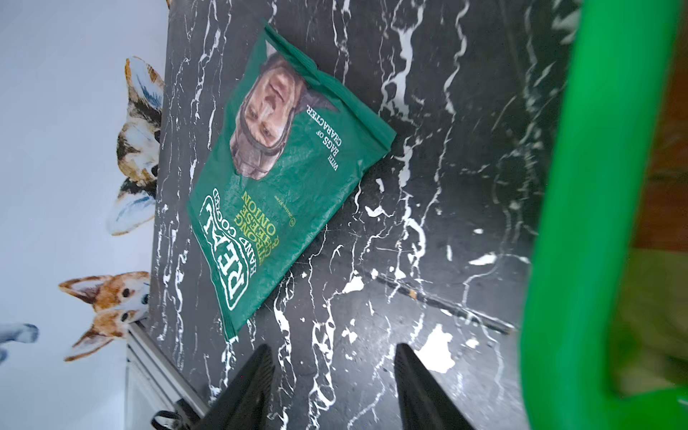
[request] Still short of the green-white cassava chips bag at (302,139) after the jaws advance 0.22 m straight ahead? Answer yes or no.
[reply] no
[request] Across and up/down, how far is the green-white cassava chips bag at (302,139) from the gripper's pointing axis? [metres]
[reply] Move the gripper 0.030 m to the left and 0.050 m up.
